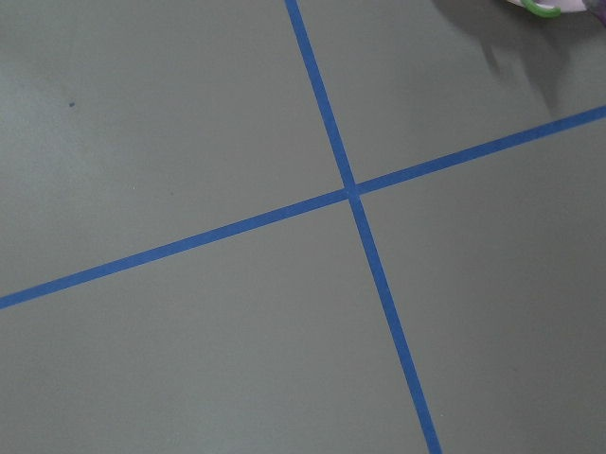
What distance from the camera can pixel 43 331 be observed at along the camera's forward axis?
0.399 metres

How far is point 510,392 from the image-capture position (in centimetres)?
37.0

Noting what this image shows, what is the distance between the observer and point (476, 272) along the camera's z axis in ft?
1.230

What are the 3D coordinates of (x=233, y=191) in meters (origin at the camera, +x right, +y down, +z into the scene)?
(-0.062, -0.033, 0.391)

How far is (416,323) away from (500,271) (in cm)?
8.3

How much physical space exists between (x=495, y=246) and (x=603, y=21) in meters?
0.188

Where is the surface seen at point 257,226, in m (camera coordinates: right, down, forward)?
(-0.041, -0.002, 0.389)

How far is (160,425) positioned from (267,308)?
141 mm

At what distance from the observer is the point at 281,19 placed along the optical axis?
39.3 cm

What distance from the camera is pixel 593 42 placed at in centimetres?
37.3

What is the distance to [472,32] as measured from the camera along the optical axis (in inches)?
14.98

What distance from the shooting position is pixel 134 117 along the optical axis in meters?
0.399

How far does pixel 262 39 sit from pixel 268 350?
0.908 feet

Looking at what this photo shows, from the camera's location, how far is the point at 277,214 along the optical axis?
38.8 centimetres

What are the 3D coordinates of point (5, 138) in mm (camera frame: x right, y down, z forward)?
(-277, -84, 407)

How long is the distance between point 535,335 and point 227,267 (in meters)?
0.269

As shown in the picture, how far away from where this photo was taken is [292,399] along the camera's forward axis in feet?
1.254

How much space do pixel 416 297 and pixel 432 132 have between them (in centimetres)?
14.3
